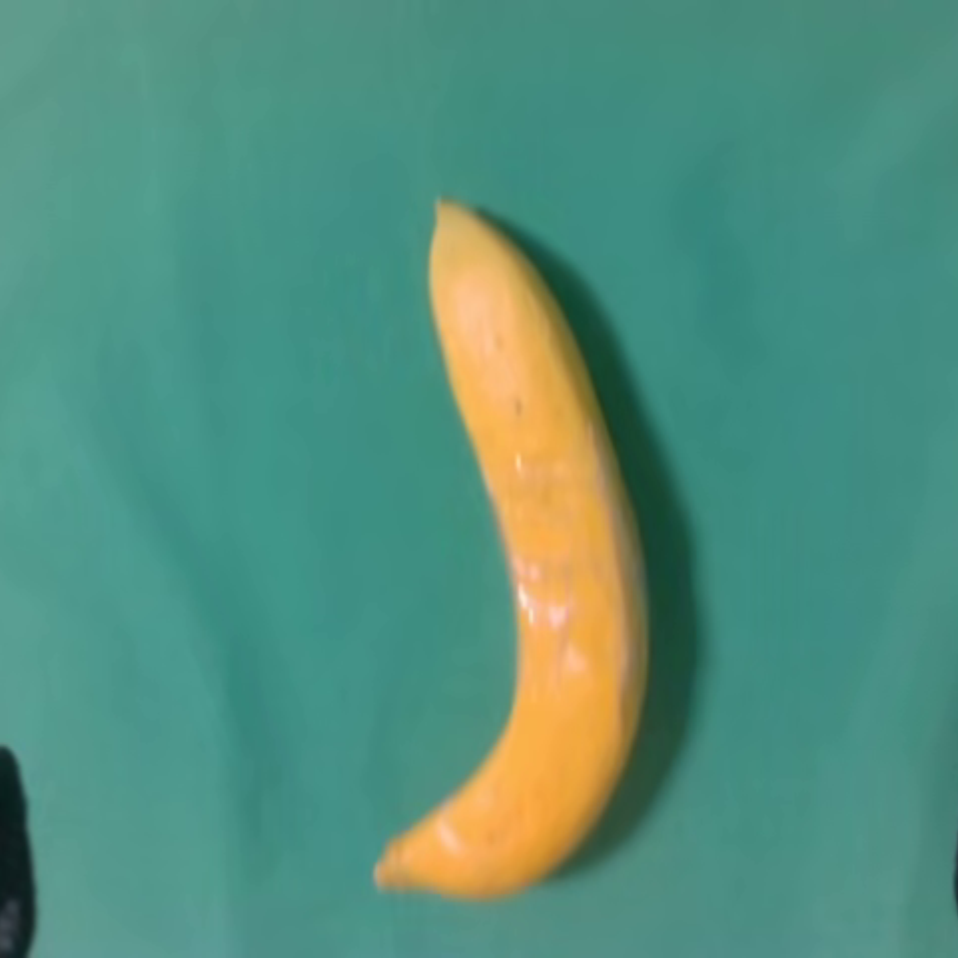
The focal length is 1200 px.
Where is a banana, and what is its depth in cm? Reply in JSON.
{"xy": [541, 789], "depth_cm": 30.4}
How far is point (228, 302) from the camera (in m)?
0.33
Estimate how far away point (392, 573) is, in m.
0.33
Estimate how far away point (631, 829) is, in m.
0.33
